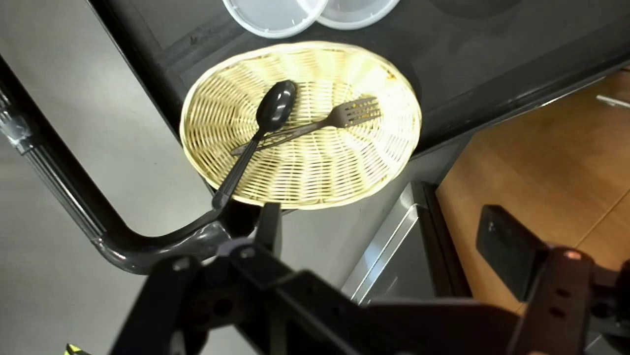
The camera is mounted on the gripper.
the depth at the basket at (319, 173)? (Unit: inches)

It's about 16.0 in away.

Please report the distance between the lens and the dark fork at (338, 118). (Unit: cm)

Looks like 38.8 cm.

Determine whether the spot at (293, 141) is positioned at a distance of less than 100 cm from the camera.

Yep

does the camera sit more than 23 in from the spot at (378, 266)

Yep

